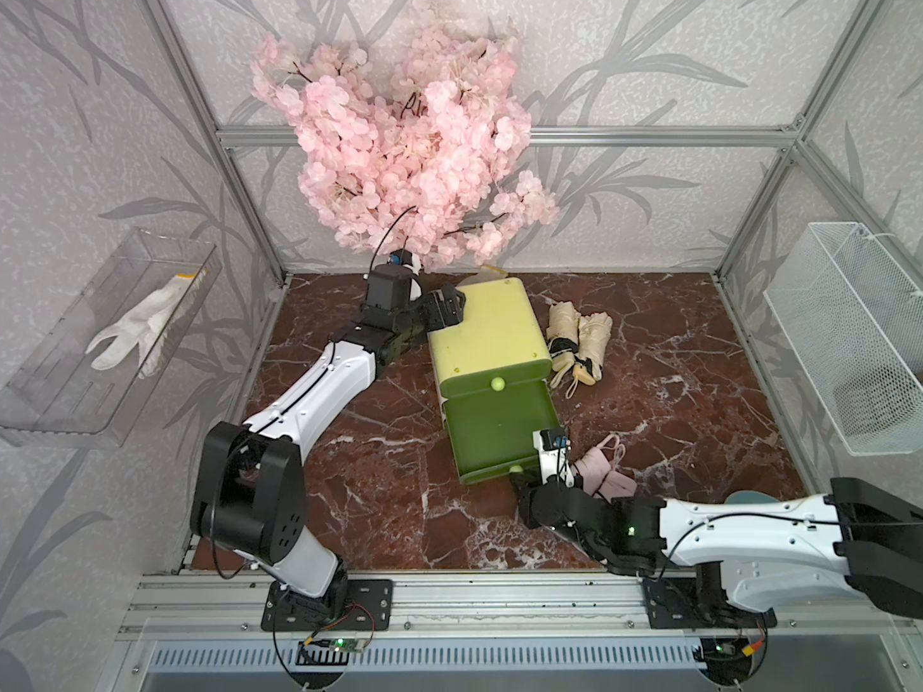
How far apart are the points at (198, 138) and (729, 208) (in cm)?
118.0
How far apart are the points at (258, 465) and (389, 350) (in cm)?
21.5
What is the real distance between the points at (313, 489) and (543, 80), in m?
0.891
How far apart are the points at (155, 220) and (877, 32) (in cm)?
128.3
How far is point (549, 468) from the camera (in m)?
0.704
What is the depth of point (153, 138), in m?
0.810
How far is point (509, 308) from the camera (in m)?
0.874
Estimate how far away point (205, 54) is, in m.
0.854
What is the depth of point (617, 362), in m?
1.058
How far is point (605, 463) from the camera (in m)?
0.879
